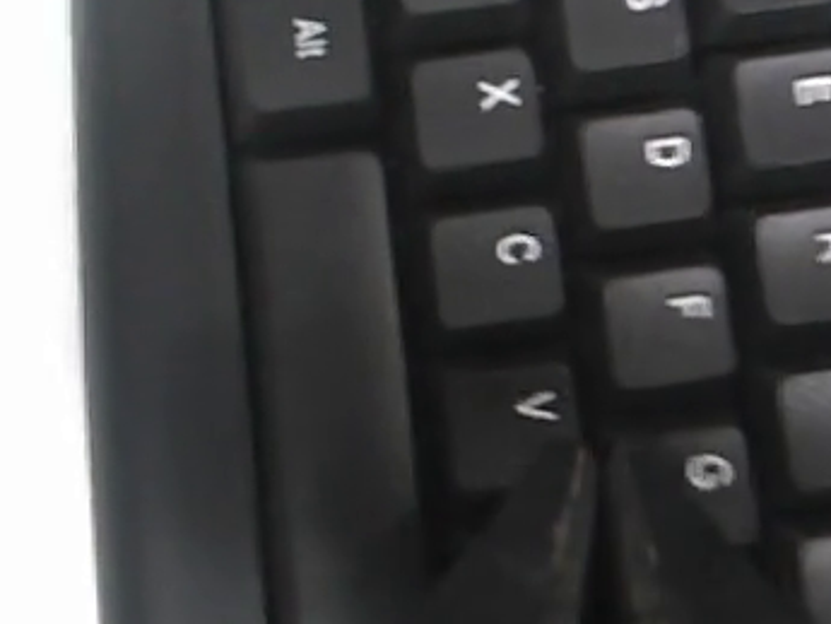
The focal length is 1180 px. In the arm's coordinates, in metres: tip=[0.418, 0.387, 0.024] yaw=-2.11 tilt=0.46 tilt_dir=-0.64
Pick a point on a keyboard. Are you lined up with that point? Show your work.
Keyboard: pixel (661, 162)
Going straight down, the gripper lands at: (591, 567)
Error right in the image ≈ 0.007 m
Error up in the image ≈ 0.046 m
Image right, in the arm's axes = (cos(yaw), sin(yaw)) = (cos(-2.11), sin(-2.11)) = (-0.513, -0.858)
Image up, in the arm's axes = (-sin(yaw), cos(yaw)) = (0.858, -0.513)
Move = error right × image right + error up × image up = 0.007 × (-0.513, -0.858) + 0.046 × (0.858, -0.513) = (0.036, -0.030) m
Target = tip + move = (0.418, 0.387) + (0.036, -0.030) = (0.454, 0.357) m
Distance to move = √(0.036² + (-0.030)²) = 0.047 m
Lined up (within 0.02 m)? 0.047 ≥ 0.02, so no
